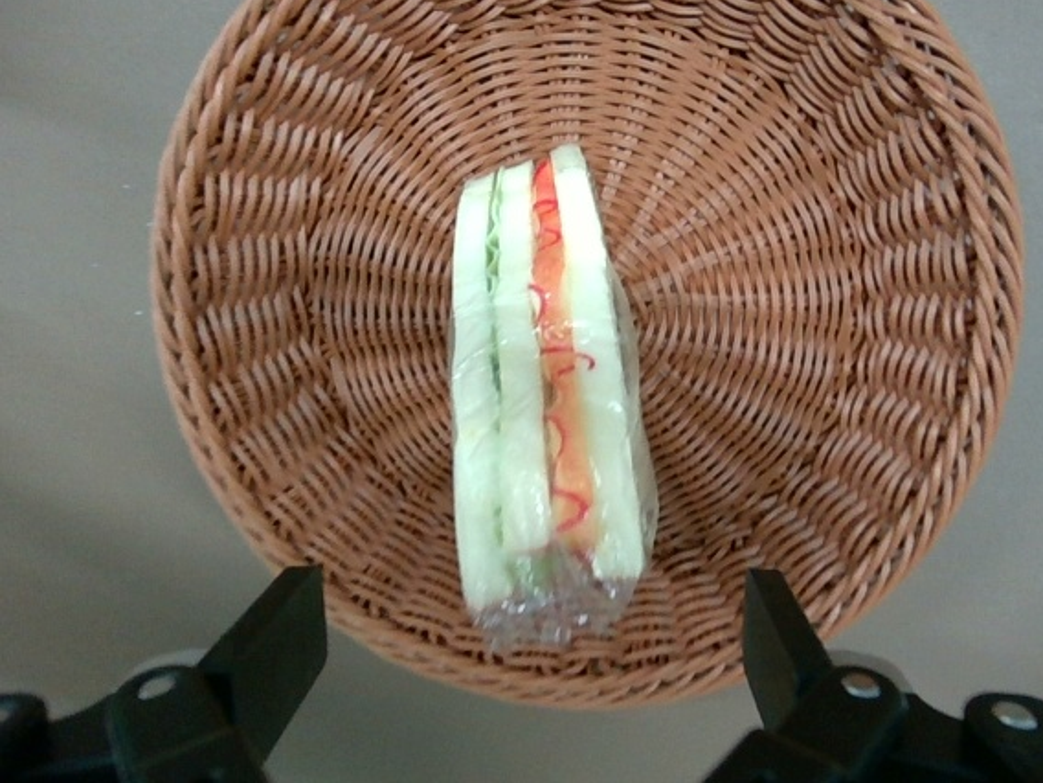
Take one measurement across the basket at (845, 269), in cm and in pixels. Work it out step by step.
Real span ≈ 28.9 cm
Edges: (155, 304), (1020, 304)
Span in the image = 1020 - 155 = 865 px
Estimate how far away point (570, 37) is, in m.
0.257
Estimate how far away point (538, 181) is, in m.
0.241
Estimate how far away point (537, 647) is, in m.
0.277
